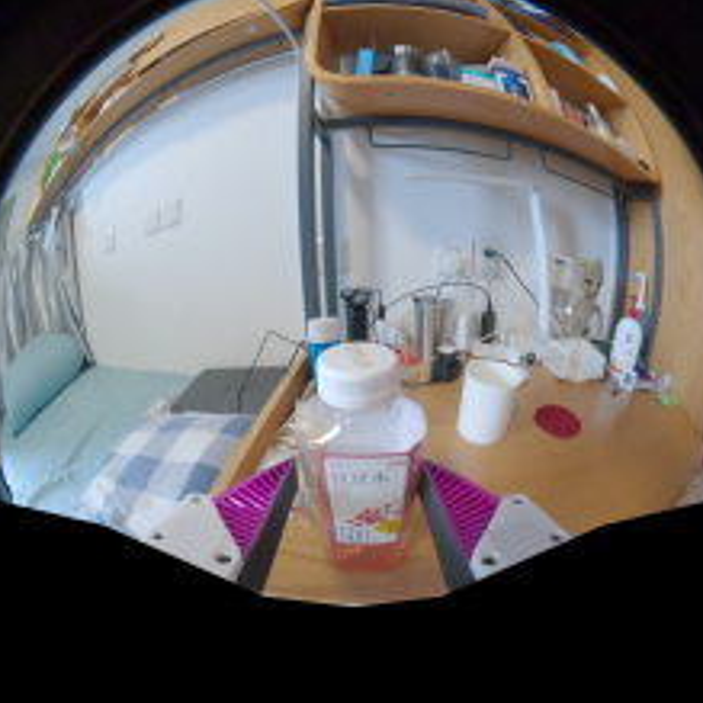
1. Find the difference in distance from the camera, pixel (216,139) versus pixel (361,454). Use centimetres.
41.6 centimetres
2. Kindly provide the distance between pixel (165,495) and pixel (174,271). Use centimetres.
67.4 centimetres
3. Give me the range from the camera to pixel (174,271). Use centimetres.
70.0 centimetres
